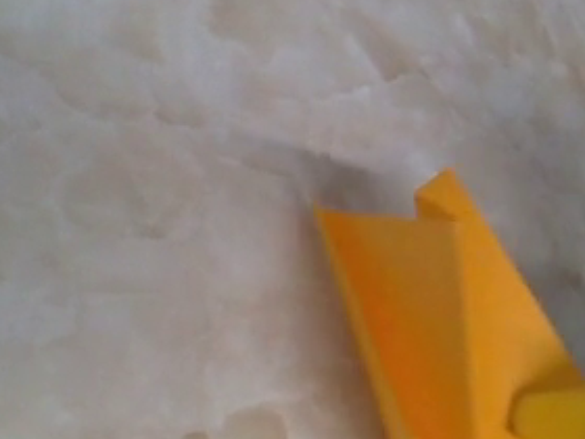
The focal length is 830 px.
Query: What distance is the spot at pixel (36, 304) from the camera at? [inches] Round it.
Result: 9
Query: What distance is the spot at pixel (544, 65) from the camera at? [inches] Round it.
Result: 18
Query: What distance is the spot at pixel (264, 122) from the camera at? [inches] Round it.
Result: 13
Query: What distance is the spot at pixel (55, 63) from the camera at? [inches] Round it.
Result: 11
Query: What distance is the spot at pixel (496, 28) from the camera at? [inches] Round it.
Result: 18
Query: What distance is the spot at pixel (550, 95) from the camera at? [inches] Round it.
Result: 18
